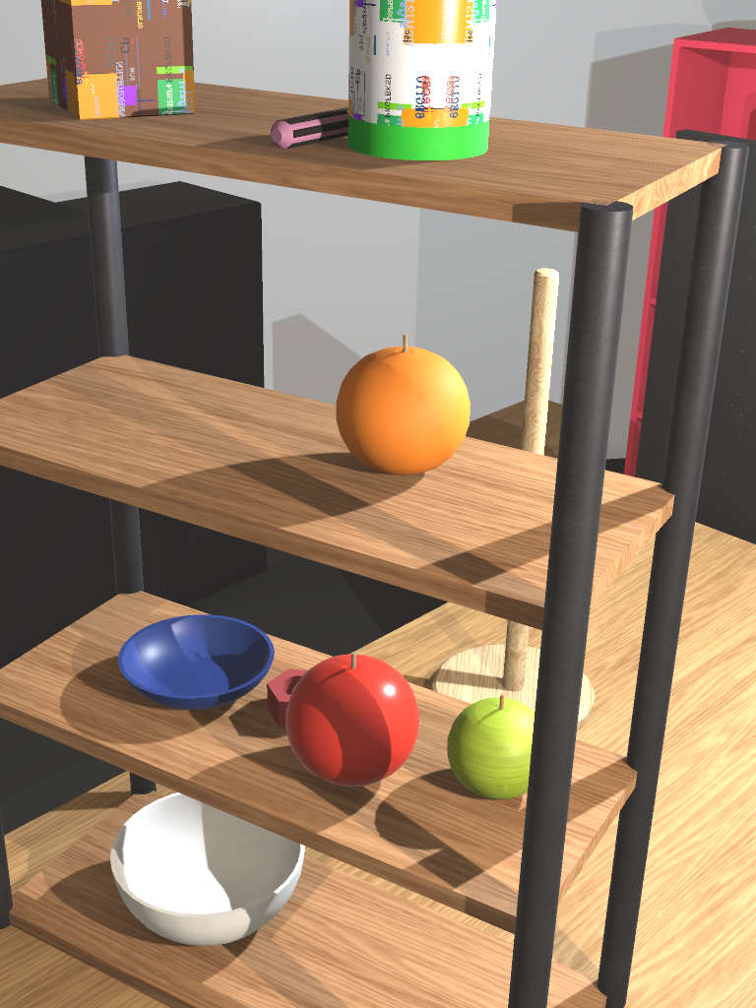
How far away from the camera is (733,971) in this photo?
3.098 feet

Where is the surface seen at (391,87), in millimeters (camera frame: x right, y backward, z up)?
(6, -594, 190)

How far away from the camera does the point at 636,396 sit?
254.4 cm

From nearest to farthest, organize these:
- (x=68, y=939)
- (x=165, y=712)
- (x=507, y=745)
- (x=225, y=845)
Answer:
(x=507, y=745), (x=165, y=712), (x=68, y=939), (x=225, y=845)

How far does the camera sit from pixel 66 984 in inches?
36.15

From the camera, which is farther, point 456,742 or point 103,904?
point 103,904

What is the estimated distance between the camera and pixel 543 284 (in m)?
1.066

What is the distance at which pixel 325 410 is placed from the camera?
0.839 m

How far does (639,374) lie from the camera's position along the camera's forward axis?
252.4cm

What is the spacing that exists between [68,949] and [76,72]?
611mm

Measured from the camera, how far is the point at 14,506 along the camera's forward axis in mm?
2365

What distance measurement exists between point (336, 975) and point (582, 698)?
0.412m

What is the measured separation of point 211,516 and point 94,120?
21.6 cm

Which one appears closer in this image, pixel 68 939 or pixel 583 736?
pixel 68 939

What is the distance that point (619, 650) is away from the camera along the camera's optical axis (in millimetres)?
1335

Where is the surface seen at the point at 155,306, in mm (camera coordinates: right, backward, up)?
(-419, -2451, 371)

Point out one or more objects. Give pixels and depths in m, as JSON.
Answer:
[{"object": "bowl", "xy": [202, 871], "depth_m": 0.998}]

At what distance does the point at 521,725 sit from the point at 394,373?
0.223m
